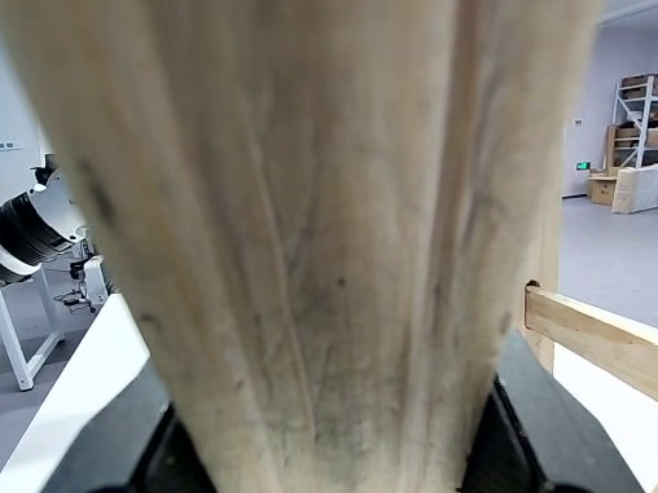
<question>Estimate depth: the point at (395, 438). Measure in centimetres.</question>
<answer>roughly 5.8 cm</answer>
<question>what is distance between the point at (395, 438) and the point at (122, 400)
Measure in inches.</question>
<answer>roughly 1.7 in</answer>
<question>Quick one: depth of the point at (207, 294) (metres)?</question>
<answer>roughly 0.047 m</answer>
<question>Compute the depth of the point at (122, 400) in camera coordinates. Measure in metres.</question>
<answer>roughly 0.060 m</answer>
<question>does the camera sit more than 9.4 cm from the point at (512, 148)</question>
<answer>nope</answer>
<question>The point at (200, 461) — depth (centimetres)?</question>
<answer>roughly 6.0 cm</answer>
